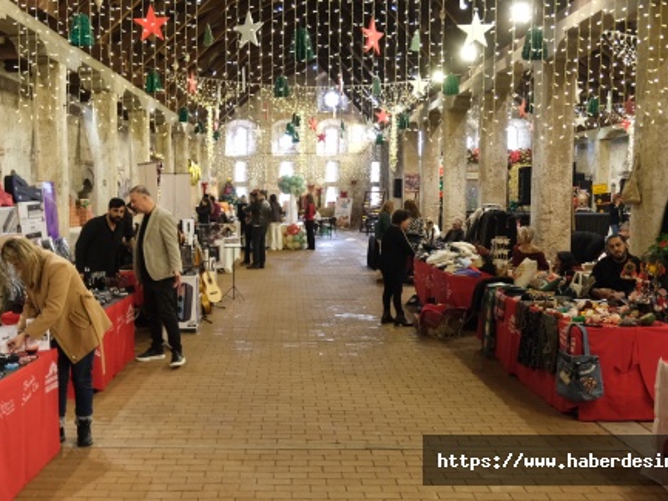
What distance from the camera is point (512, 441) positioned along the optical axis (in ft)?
15.1

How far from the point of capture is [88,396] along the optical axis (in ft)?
14.0

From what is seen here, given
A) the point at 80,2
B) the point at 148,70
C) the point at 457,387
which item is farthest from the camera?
the point at 148,70

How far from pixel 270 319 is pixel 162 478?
4940mm

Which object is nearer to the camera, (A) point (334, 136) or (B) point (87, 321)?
(B) point (87, 321)

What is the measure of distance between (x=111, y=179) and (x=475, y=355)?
10.1 meters

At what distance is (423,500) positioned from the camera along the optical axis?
3697 millimetres

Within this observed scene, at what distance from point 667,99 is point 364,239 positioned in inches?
642

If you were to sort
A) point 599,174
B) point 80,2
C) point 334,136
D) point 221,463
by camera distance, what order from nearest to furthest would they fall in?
point 221,463 < point 80,2 < point 599,174 < point 334,136

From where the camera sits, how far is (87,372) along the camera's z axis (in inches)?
166

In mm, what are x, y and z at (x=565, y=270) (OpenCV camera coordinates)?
(2358, 205, 7621)

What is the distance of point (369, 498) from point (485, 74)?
1108 centimetres

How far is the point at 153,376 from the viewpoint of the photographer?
5.99m

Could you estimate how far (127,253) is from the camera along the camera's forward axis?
7603mm

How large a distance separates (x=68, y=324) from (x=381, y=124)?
1885cm

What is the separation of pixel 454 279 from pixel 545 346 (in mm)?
2814

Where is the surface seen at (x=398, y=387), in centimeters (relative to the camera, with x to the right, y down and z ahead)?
(51, 109, 582)

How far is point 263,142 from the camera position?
30997 mm

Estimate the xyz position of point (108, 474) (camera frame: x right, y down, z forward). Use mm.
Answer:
(-1226, 1219, 3908)

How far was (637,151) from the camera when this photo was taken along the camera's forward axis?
7325mm

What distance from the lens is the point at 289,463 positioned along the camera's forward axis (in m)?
4.14

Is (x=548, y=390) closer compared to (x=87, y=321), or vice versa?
(x=87, y=321)

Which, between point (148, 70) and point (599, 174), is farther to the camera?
point (599, 174)
